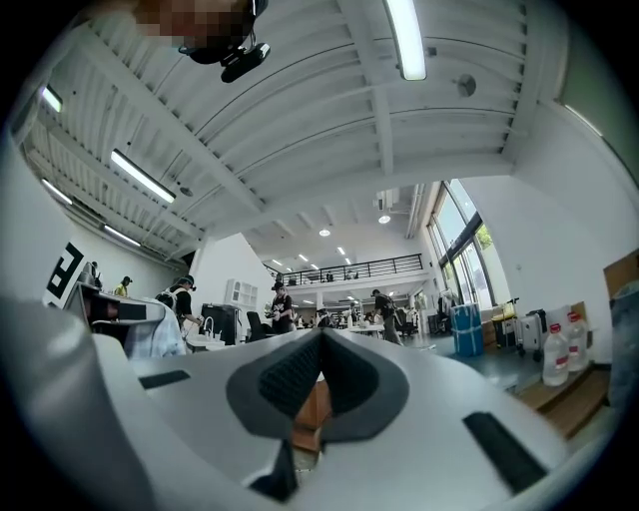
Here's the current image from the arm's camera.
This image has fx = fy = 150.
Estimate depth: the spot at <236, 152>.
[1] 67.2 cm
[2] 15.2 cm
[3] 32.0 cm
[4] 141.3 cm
[4] 141.3 cm
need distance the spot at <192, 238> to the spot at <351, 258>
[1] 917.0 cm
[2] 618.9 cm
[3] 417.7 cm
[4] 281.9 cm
[2] 618.9 cm
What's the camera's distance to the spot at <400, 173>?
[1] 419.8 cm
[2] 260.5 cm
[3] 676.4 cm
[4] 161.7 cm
[4] 161.7 cm
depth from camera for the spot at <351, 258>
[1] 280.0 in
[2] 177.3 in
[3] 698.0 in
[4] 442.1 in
[1] 280.0 in
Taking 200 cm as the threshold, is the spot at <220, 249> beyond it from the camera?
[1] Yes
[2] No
[1] Yes
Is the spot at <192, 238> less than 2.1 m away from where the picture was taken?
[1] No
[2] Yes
[1] No
